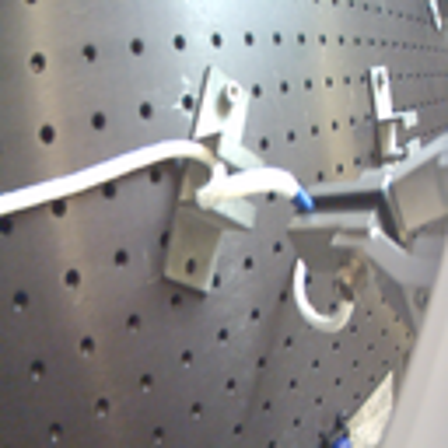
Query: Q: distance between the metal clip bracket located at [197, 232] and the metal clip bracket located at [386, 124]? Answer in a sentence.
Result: The actual distance between the metal clip bracket located at [197, 232] and the metal clip bracket located at [386, 124] is close to 20.2 cm.
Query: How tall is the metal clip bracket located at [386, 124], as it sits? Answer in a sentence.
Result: The metal clip bracket located at [386, 124] rises 2.7 cm from the work surface.
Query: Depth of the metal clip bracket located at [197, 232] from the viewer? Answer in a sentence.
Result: The camera sees the metal clip bracket located at [197, 232] at a depth of 19.1 cm.
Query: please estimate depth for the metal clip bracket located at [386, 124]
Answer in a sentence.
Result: From the lens, the metal clip bracket located at [386, 124] is about 29.9 cm away.
